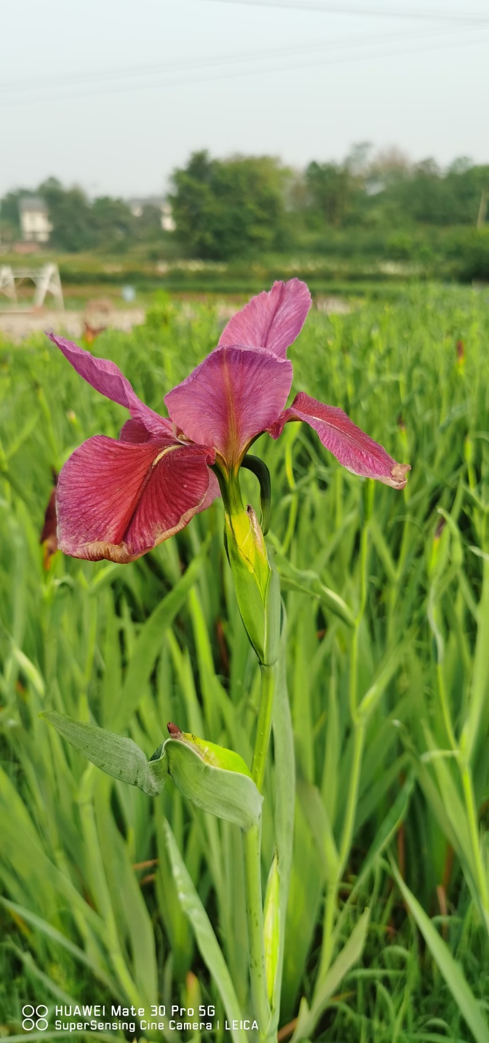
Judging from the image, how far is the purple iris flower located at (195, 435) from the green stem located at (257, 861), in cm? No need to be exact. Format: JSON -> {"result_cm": 14}
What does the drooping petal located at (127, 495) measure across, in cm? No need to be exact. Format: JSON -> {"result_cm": 4}
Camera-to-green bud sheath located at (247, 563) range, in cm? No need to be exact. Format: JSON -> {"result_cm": 27}
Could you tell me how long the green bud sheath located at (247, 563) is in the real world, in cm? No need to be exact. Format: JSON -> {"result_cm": 6}
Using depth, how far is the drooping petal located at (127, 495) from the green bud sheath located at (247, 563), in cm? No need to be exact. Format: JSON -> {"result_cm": 4}
